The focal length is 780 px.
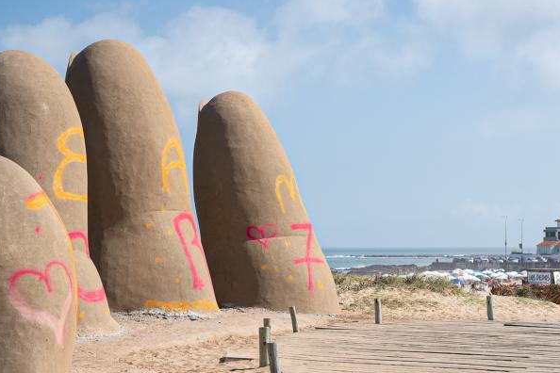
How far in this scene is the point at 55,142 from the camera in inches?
553

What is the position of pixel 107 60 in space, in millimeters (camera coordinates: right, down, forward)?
(-3537, -2574, 16313)

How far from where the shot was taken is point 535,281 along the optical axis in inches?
1246

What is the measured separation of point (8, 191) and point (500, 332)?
8.15 meters

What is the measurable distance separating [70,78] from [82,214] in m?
3.57

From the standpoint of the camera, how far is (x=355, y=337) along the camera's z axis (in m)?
13.4

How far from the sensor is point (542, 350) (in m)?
11.0

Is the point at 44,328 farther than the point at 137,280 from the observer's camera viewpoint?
No

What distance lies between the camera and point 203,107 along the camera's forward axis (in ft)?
61.2

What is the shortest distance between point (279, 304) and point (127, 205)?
4034 millimetres

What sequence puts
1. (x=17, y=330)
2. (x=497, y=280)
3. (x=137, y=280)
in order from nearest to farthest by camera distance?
(x=17, y=330) < (x=137, y=280) < (x=497, y=280)

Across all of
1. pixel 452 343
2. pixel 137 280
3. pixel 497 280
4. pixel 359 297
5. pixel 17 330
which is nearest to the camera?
pixel 17 330

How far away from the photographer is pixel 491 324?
14104 mm

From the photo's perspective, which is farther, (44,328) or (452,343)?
(452,343)

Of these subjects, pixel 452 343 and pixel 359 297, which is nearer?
pixel 452 343

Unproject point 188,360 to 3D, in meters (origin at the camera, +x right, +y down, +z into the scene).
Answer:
(-1.44, 2.73, 12.20)

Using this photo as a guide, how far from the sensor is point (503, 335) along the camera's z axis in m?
12.5

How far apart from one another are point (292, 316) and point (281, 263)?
2.76 metres

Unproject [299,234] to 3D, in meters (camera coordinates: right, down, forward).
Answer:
(0.45, 1.10, 17.85)

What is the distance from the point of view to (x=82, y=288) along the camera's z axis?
13325 millimetres

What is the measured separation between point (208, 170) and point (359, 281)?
8946mm

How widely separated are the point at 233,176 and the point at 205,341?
191 inches

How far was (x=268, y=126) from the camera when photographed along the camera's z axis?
1872cm
